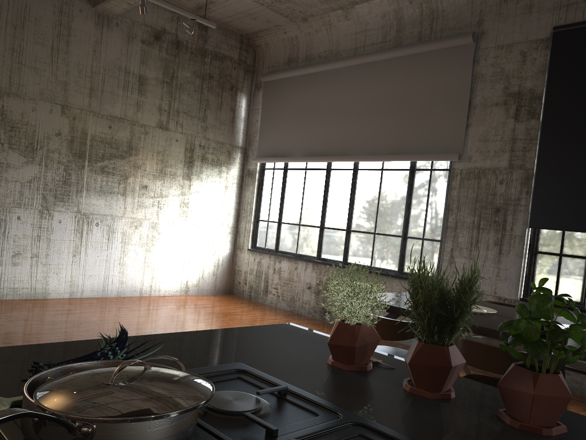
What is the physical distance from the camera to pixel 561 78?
6.25m

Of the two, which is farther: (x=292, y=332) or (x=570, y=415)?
(x=292, y=332)

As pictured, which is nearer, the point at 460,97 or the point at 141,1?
the point at 141,1

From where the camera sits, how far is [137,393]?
709 millimetres

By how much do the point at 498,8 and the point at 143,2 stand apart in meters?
4.71

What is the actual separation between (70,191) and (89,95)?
62.0 inches

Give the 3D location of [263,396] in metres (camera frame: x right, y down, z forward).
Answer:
(-0.06, 0.33, 1.05)

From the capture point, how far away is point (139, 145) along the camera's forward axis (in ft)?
29.1

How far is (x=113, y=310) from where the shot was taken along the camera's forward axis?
25.3 feet

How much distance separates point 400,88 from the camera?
784cm

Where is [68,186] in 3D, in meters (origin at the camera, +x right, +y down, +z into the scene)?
(-3.58, -0.79, 8.09)

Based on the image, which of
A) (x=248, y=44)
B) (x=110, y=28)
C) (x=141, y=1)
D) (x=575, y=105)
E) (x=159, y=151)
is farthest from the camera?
(x=248, y=44)

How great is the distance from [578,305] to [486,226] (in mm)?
1465

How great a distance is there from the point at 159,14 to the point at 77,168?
10.2 feet

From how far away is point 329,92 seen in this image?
29.2 feet

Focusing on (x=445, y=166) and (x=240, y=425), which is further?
(x=445, y=166)

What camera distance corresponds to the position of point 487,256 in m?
6.75

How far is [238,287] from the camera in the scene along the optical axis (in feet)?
34.3

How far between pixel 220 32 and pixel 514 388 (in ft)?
32.5

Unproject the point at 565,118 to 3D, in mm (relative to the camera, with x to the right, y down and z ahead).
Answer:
(3322, -1430, 6179)

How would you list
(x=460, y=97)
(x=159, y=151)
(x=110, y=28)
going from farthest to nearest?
1. (x=159, y=151)
2. (x=110, y=28)
3. (x=460, y=97)

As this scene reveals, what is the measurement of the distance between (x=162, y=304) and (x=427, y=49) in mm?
5830

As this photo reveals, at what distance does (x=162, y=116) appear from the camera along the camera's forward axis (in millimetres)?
9108
